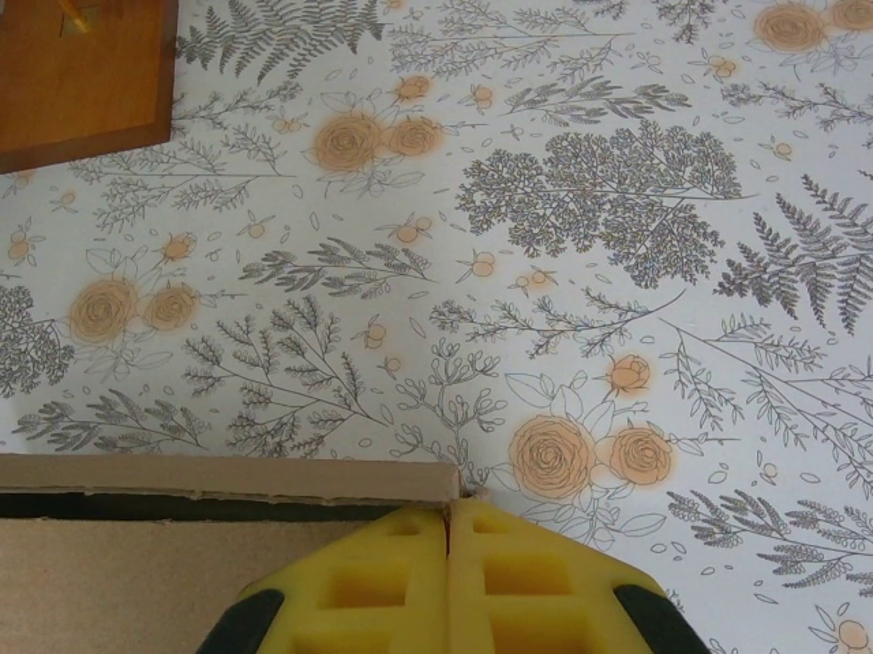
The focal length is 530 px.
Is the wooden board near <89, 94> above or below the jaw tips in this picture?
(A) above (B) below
A
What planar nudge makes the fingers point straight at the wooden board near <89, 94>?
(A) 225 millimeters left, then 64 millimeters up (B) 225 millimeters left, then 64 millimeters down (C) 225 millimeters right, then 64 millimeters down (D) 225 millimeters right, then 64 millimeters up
A
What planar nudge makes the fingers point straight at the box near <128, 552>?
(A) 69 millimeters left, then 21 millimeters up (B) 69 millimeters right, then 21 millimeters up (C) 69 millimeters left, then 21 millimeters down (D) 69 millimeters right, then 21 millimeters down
C
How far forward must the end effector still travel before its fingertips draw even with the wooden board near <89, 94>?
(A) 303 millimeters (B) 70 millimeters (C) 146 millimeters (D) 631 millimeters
A
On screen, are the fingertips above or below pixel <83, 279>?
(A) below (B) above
A
